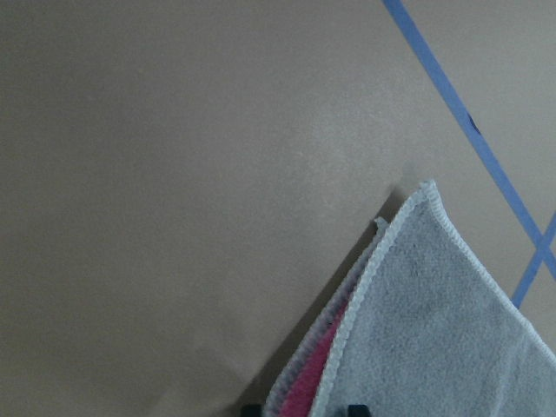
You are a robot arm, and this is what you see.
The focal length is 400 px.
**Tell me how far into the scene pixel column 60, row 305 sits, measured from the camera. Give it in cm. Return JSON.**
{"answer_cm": 12.7}

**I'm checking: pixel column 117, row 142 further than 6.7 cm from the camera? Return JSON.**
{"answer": true}

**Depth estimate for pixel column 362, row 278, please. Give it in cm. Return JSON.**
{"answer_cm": 17.3}

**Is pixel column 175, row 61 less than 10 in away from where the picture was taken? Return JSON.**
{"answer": true}

